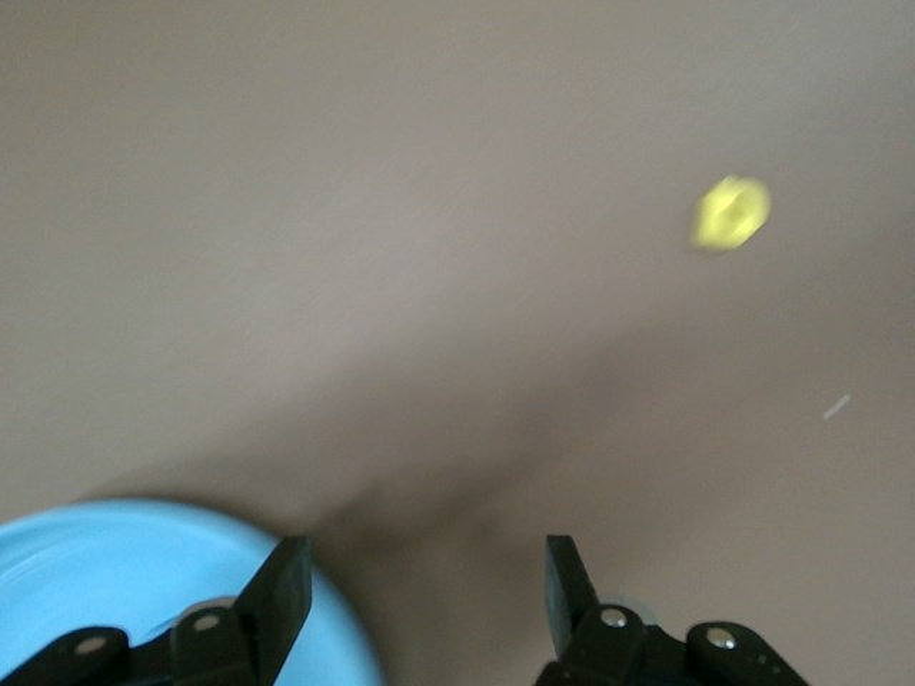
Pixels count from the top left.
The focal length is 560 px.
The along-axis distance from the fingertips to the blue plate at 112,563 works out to 5.1 cm.
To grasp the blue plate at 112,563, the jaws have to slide left.
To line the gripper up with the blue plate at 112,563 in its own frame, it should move 12.8 cm left and 2.7 cm down.
